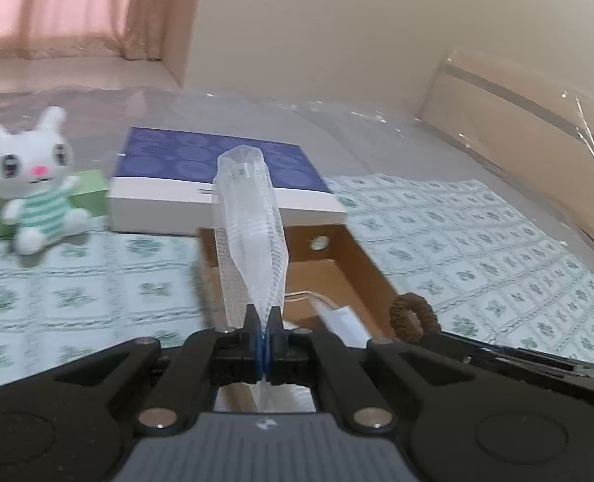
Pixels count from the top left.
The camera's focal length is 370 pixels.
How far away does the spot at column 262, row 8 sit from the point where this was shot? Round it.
113 cm

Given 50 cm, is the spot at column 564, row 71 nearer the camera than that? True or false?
false

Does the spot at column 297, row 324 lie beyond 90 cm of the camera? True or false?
false

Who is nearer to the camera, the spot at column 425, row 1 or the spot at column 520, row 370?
the spot at column 520, row 370

